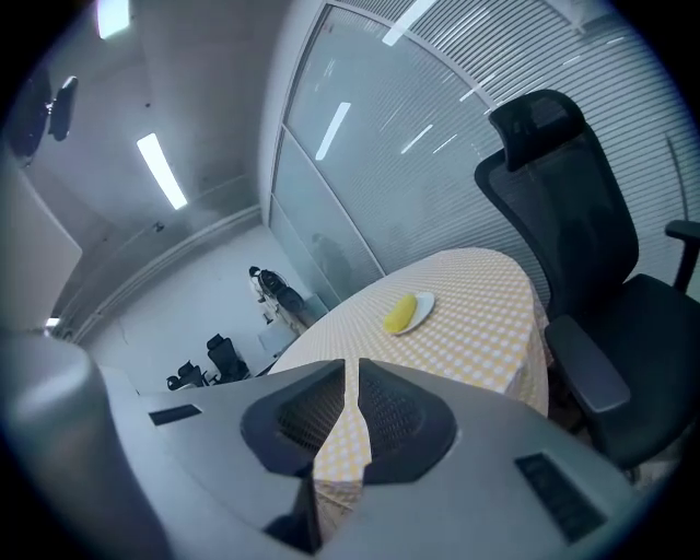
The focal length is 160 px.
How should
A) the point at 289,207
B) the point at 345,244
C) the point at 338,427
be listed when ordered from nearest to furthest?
the point at 338,427 → the point at 345,244 → the point at 289,207

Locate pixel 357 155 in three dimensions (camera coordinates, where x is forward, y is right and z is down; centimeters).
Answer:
(89.0, 4.0, -76.5)

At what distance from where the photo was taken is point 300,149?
1.188 metres

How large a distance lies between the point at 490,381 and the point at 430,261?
2.125 ft

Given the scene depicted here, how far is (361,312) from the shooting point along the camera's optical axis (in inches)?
27.17

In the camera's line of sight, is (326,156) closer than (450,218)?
No

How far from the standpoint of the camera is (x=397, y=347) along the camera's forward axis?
0.334 m

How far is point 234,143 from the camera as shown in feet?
6.008

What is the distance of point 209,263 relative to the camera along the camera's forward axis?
2.543 meters

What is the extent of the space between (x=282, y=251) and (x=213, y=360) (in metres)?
2.324

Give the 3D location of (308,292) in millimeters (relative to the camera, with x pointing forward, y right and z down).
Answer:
(3098, -796, 265)

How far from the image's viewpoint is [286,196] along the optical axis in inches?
72.30

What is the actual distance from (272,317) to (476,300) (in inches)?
123.17

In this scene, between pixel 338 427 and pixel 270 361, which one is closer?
pixel 338 427

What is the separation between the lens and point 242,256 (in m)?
2.816

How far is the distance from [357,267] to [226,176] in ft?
9.804

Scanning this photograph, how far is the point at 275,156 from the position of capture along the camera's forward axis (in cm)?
150.4

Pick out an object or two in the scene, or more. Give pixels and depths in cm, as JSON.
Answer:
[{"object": "plate", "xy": [421, 311], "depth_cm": 40.1}]
